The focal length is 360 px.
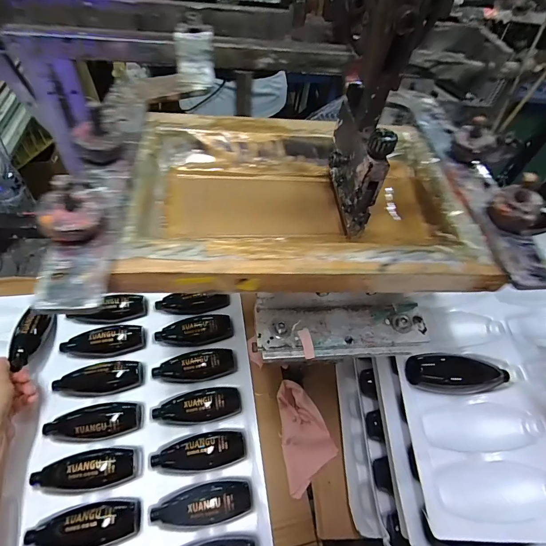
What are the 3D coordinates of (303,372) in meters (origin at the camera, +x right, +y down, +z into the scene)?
(0.042, 0.137, 0.491)

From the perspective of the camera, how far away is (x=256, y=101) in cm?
125.3

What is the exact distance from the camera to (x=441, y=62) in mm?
349

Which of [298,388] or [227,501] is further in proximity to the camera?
[298,388]

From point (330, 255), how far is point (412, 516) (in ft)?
0.86

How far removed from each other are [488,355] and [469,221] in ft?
0.67

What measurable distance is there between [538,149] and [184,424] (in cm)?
68.8

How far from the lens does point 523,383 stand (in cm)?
35.7

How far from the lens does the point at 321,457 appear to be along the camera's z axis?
42.0 cm

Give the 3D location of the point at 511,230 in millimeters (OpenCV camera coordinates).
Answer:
(156, -28, 233)

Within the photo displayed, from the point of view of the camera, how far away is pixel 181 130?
284 mm

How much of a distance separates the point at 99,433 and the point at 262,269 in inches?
13.00

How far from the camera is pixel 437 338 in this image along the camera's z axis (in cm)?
39.6

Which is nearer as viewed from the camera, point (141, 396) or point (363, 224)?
point (363, 224)

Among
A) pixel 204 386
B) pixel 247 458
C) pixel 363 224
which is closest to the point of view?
pixel 363 224

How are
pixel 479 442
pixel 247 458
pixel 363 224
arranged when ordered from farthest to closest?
pixel 247 458
pixel 479 442
pixel 363 224

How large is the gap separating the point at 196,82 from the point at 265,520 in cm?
43.9

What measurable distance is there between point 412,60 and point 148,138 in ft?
0.87

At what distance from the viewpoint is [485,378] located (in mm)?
374

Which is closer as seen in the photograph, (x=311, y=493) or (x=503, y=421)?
(x=503, y=421)

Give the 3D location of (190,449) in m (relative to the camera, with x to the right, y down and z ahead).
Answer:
(-0.090, 0.193, 0.390)

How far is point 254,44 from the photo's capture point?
328mm

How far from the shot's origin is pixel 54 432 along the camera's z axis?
16.28 inches
